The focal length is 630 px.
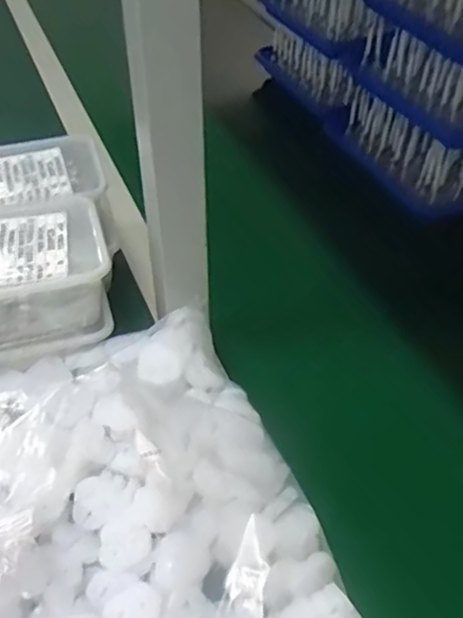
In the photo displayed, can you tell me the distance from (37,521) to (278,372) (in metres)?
0.367

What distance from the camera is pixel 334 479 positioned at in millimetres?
757

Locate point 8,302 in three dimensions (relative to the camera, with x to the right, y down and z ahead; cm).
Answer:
(-17.4, -0.4, 47.9)

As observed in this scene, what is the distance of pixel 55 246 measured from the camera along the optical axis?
514 millimetres

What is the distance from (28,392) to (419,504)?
1.660 ft

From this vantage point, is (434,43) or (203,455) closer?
(203,455)

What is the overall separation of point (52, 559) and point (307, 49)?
2.671 feet

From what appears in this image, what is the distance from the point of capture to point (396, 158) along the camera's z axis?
79.4cm

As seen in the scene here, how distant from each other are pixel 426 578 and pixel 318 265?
1.304 feet

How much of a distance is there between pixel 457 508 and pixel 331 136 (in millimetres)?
492

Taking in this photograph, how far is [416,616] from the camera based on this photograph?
724 millimetres

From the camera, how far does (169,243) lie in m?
0.518

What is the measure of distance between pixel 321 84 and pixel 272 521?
70.1 cm

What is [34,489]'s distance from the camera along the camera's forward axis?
0.400 metres

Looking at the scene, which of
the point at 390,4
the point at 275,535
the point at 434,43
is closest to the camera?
the point at 275,535

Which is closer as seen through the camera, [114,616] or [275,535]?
[114,616]

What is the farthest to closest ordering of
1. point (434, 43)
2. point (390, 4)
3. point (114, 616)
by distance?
point (390, 4), point (434, 43), point (114, 616)

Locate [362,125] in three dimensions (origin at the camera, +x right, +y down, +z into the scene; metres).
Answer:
(0.164, -0.227, 0.851)

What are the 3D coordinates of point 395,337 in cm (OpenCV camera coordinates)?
(18.4, 3.7, 73.2)

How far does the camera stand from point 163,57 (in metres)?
0.426

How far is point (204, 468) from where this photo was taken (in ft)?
1.476

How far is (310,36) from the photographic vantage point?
3.026 feet

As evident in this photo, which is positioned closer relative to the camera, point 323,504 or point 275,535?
point 275,535
